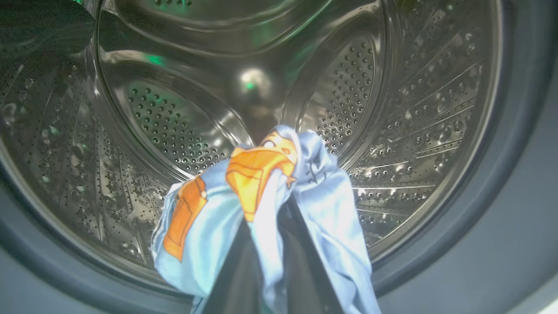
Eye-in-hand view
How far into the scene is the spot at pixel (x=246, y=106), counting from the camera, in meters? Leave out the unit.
0.385
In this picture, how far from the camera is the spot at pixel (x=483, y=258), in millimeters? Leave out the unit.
138
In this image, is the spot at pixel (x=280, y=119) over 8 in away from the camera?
yes
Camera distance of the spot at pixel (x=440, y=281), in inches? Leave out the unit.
6.2
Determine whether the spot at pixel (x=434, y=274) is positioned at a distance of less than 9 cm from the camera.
no
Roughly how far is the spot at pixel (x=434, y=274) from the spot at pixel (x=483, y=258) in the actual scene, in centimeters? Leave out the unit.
3.7
